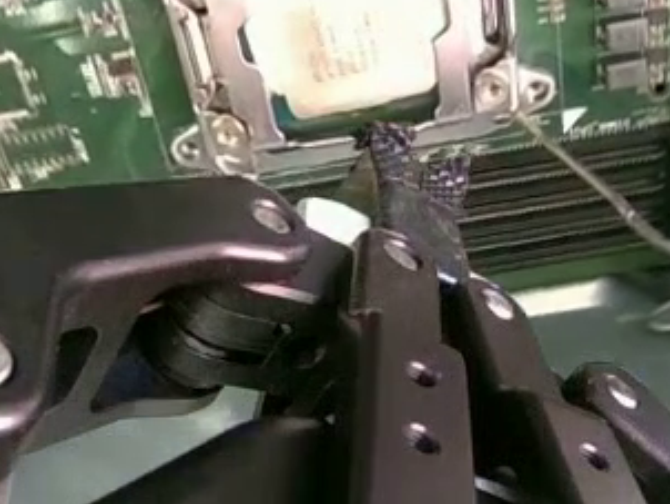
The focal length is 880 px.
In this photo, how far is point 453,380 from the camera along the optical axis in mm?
95

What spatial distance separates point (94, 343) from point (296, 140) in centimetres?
14.4

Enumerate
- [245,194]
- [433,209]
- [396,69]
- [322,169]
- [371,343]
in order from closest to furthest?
[371,343] → [245,194] → [433,209] → [396,69] → [322,169]

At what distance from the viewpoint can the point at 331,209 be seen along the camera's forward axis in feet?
0.441

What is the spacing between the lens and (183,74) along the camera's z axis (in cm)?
22.7

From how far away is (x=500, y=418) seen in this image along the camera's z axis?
3.97 inches

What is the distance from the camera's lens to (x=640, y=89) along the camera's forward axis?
9.11 inches

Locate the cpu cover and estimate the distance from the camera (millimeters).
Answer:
(200,49), 218 millimeters

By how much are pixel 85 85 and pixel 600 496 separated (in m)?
0.183

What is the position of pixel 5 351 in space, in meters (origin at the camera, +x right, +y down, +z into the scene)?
(-0.027, 0.008, 0.073)

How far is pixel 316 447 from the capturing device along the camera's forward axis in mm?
85

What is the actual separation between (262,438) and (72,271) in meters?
0.025

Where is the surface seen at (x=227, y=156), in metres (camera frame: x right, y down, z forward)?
(-0.029, -0.026, 0.237)

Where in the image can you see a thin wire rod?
[608, 192]

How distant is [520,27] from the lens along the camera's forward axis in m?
0.222

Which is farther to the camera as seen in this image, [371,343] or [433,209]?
[433,209]

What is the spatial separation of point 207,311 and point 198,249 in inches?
0.48

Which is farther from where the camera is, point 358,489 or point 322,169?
point 322,169

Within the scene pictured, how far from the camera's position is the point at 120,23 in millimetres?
220
